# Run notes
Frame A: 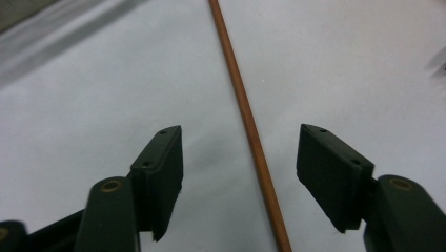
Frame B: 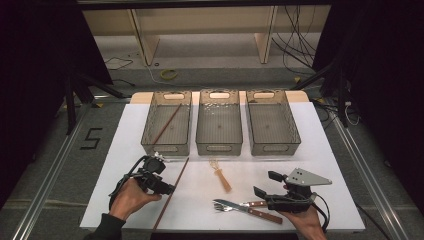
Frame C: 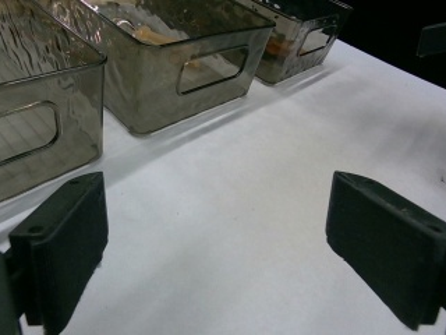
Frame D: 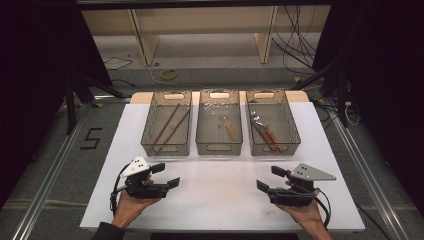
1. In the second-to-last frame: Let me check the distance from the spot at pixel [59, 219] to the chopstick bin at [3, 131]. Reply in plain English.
The real-world distance between the spot at pixel [59, 219] and the chopstick bin at [3, 131] is approximately 17.9 centimeters.
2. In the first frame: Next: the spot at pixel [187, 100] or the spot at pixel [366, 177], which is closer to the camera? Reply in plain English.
Checking the spot at pixel [187, 100] against the spot at pixel [366, 177], the one with less depth is the spot at pixel [366, 177].
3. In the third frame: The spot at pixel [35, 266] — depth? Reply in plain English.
In camera coordinates, the spot at pixel [35, 266] has a depth of 6.1 centimeters.
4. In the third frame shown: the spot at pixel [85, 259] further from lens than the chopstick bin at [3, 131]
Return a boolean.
false
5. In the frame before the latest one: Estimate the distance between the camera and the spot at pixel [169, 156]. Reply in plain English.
The estimated depth of the spot at pixel [169, 156] from the camera is 23.5 centimeters.
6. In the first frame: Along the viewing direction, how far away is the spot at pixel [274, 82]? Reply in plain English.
The spot at pixel [274, 82] sits 14.7 centimeters from the camera.
